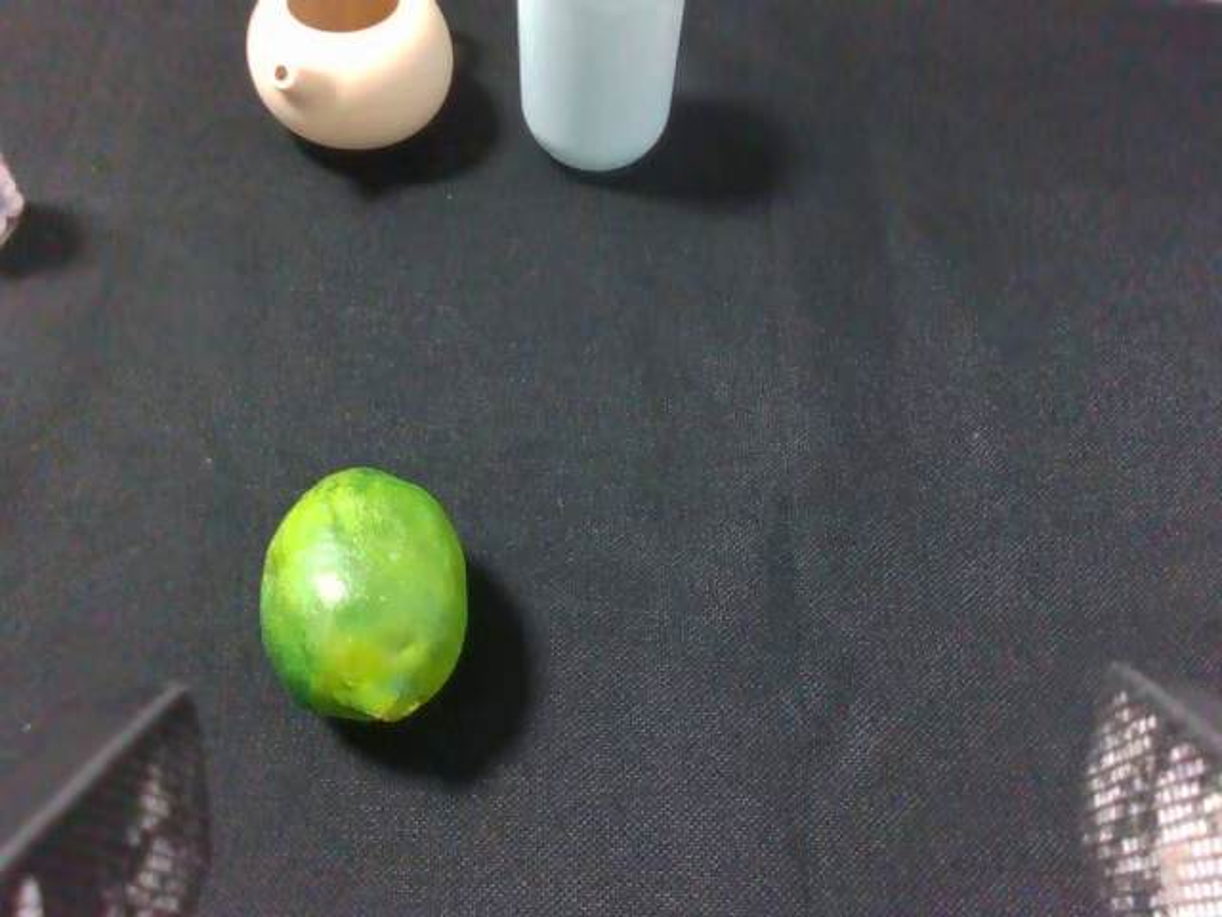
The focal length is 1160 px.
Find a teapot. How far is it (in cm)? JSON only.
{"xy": [350, 71], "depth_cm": 48.1}
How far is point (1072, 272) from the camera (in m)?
0.511
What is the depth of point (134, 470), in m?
0.424
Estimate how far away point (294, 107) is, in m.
0.487
